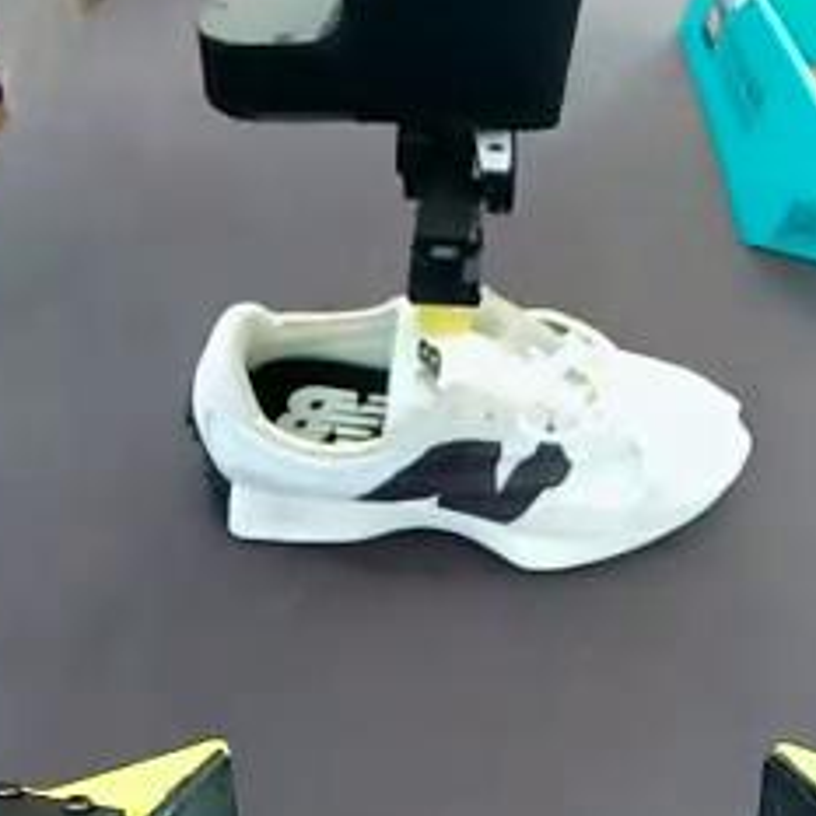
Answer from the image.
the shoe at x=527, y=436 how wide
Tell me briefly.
0.113 m, roughly.
